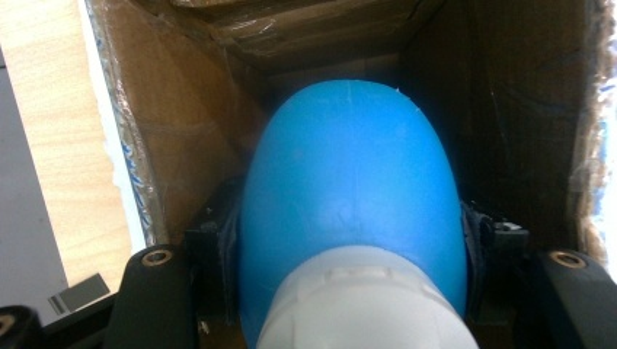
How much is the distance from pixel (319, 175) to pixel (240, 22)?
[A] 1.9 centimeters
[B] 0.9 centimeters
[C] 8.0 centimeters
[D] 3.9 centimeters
[C] 8.0 centimeters

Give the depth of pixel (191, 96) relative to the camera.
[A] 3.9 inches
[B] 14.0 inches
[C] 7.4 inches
[A] 3.9 inches

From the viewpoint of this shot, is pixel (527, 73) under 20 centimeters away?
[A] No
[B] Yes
[B] Yes

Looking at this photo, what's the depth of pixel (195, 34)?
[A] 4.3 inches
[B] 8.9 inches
[A] 4.3 inches

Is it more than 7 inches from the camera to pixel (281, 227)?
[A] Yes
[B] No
[B] No

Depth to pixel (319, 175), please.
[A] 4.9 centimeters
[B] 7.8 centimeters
[B] 7.8 centimeters

